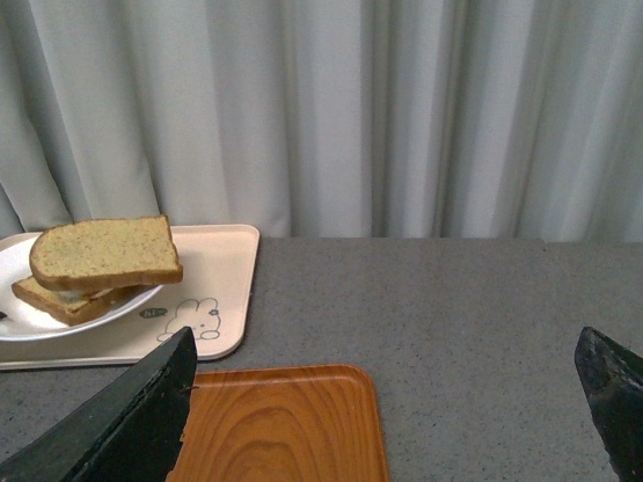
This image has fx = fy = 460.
**Report the depth value at pixel [116, 400].**
Around 7.7 cm.

**How far off is pixel [308, 174] from pixel [435, 406]?**
Close to 36.8 cm.

**How far into the scene is pixel [435, 406], counting from the camera?**
Maybe 42.5 cm.

**Has pixel [308, 174] got more than 30 cm of space between it and the camera? Write 1 for yes and 0 for no.**
1

**Which of pixel [626, 285] and pixel [21, 409] is at the greater distance from the camera?**
Pixel [626, 285] is the more distant one.

**How far is it from pixel [21, 409] over to pixel [116, 400]?**
Estimated: 45.7 cm.

**What is the depth value of pixel [476, 349]?**
Around 48.7 cm.

